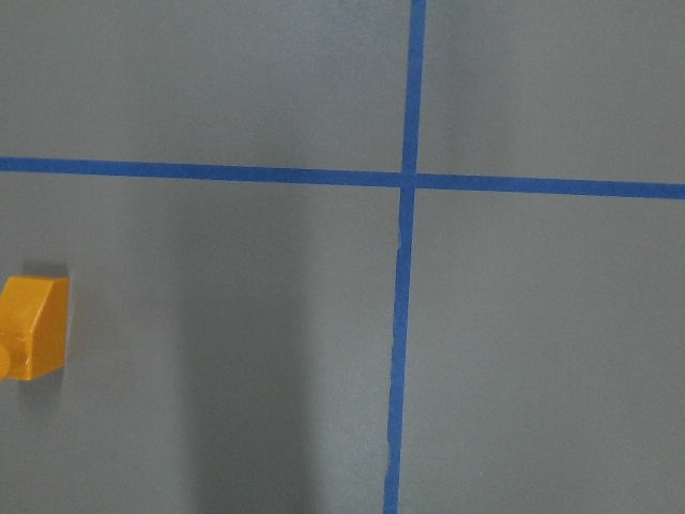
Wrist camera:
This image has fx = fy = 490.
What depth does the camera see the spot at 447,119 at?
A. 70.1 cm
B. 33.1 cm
B
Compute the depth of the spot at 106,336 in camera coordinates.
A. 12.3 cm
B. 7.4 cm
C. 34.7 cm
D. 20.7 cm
C
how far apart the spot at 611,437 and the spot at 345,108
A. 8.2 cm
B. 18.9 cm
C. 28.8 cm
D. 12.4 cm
C
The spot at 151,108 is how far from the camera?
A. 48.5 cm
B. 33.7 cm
B
